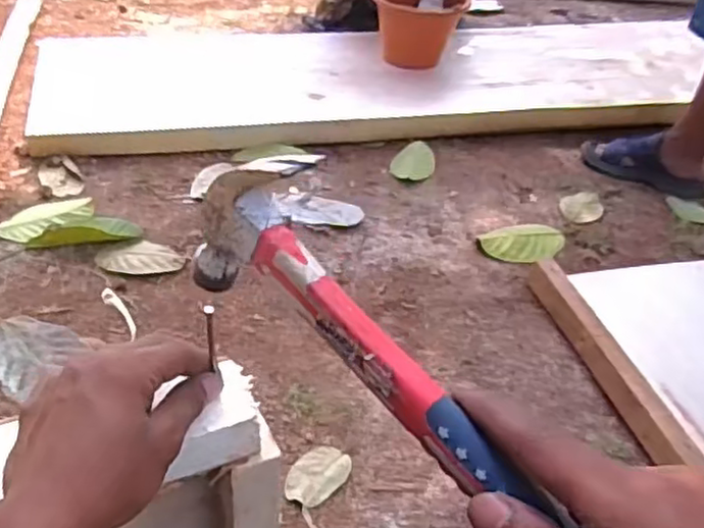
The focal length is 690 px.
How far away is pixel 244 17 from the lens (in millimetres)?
2138

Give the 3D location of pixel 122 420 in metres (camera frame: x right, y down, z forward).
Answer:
(-0.115, 0.079, 0.337)

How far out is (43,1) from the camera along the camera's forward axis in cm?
215.4

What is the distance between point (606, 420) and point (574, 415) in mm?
47

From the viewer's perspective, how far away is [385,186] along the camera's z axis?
1.490 metres

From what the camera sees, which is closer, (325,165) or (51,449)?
(51,449)

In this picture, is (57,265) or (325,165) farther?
(325,165)

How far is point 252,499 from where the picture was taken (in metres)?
0.442

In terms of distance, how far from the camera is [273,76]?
1704 millimetres

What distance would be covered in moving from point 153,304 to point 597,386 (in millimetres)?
759

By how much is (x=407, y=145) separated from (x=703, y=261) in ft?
2.138

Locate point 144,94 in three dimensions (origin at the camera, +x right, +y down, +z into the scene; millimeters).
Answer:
(-486, -393, 1616)

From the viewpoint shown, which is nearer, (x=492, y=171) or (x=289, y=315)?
(x=289, y=315)

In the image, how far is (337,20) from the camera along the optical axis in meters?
2.115

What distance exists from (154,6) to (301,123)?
92.2 cm

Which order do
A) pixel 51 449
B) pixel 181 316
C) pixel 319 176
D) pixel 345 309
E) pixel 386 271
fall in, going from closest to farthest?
pixel 345 309 → pixel 51 449 → pixel 181 316 → pixel 386 271 → pixel 319 176

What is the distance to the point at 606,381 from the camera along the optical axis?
44.79 inches

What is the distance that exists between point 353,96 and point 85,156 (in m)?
0.624

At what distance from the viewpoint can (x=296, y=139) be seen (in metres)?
1.572

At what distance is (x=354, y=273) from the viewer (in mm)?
1281

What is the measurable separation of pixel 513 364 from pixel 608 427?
17.9cm

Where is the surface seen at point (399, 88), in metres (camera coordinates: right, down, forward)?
(0.110, -0.422, 1.726)

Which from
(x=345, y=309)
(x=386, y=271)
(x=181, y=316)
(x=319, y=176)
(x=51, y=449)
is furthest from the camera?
(x=319, y=176)
